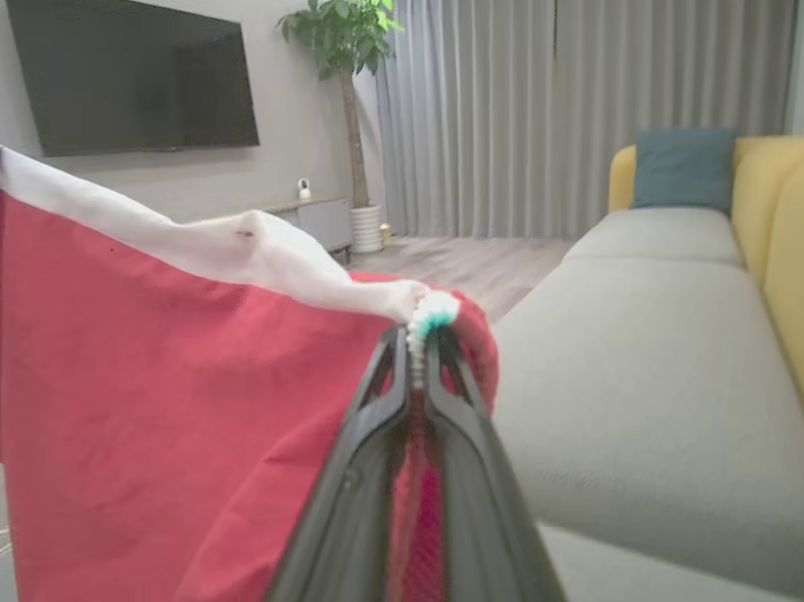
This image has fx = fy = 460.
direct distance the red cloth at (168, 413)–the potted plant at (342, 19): 355 centimetres.
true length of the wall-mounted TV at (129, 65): 122 centimetres.
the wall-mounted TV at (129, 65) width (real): 74 centimetres.
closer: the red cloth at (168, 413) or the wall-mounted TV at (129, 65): The red cloth.
